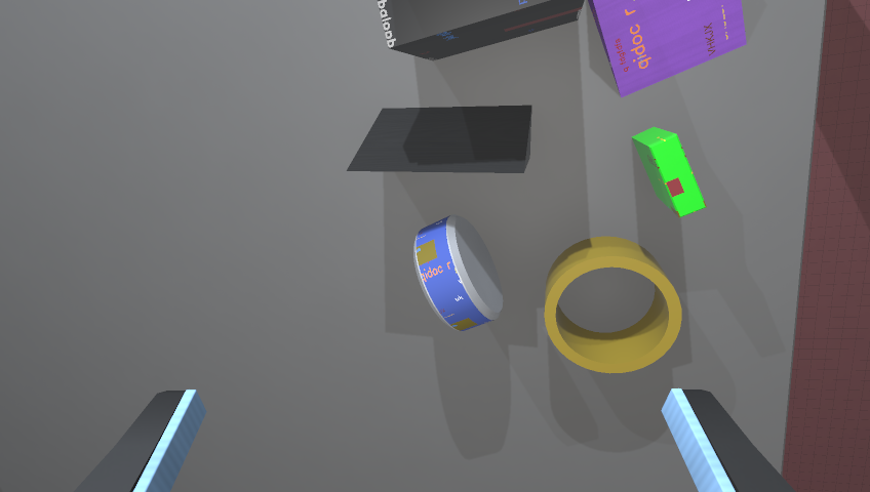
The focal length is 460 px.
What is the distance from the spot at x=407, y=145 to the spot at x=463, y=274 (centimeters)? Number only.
9.9
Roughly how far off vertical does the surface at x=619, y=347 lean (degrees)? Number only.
0
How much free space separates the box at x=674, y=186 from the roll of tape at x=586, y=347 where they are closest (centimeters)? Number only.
3.9
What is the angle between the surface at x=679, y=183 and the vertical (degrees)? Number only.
90
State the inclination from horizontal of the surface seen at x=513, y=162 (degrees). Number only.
63
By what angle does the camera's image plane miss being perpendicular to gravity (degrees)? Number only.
23
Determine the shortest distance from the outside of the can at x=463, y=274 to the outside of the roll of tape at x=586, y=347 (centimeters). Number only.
3.1
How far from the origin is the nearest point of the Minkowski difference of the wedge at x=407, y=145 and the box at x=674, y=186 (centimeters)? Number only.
7.1
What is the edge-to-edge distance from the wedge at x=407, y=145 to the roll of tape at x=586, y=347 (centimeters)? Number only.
7.8
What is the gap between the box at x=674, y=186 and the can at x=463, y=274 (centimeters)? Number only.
13.2
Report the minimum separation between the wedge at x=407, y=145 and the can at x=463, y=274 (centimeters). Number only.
3.8
